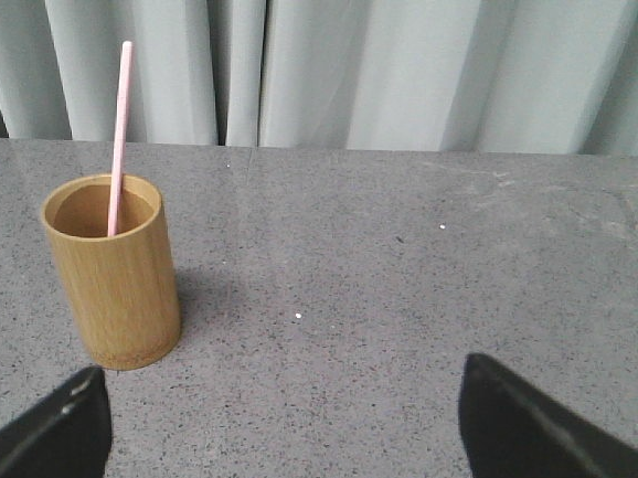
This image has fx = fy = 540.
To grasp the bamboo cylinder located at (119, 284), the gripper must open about 7.5 centimeters.
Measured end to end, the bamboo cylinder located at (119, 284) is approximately 14.7 centimeters.
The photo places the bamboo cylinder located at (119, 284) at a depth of 36.0 centimeters.
